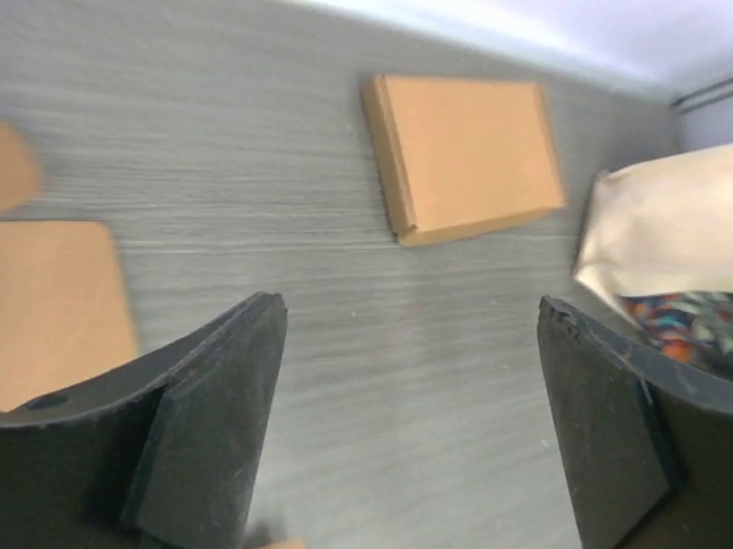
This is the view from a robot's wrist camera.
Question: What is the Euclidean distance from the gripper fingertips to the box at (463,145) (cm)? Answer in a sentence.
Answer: The straight-line distance between the gripper tips and the box at (463,145) is 33.7 centimetres.

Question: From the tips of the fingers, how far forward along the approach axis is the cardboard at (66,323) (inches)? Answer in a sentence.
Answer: Moving straight along its axis, the tool tip reaches the level of the cardboard at (66,323) after 3.1 inches.

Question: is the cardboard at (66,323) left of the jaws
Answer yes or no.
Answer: Yes

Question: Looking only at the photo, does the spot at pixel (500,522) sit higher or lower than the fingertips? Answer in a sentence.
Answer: In the photo, the spot at pixel (500,522) appears lower than the fingertips.

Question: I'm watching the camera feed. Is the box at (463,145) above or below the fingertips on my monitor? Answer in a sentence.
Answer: The box at (463,145) appears above the fingertips in the picture.

